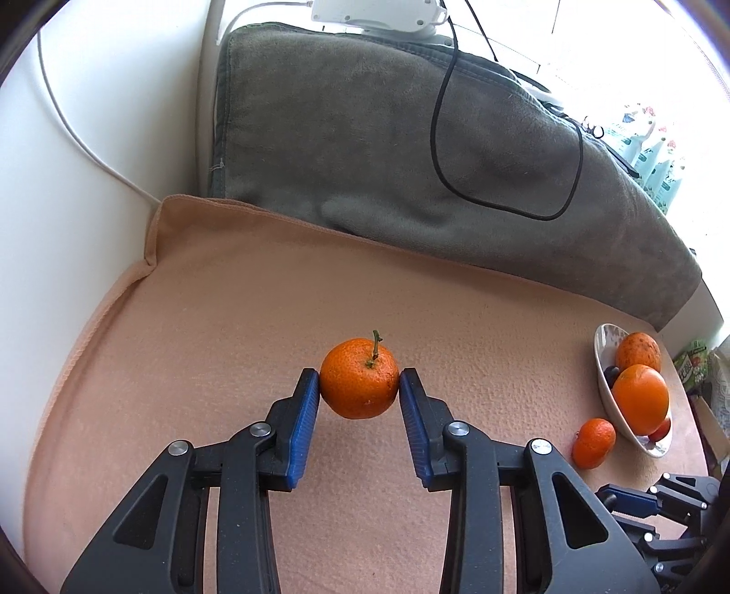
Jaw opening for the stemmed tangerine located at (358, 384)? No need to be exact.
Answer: 35 mm
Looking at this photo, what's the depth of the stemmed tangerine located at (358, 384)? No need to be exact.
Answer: 109 mm
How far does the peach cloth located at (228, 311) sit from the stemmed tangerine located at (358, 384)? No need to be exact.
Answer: 118 mm
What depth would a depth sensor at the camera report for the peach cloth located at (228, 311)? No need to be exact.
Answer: 180 mm
